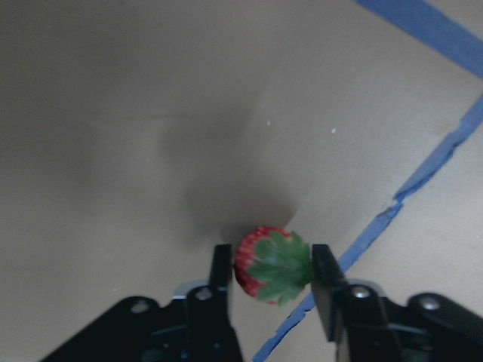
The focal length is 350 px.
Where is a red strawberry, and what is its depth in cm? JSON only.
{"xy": [272, 258], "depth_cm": 13.4}
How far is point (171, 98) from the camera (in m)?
0.114
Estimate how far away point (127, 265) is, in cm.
15.8
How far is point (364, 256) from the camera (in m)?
0.176
